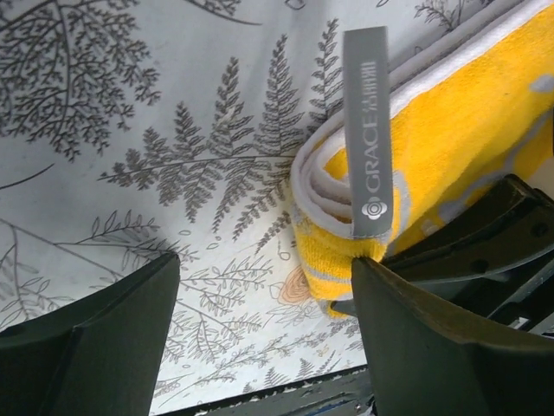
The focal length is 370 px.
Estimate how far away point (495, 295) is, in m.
0.201
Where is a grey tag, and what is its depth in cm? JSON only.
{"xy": [364, 41], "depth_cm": 10.6}
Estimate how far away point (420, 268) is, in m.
0.206
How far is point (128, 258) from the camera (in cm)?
13.7
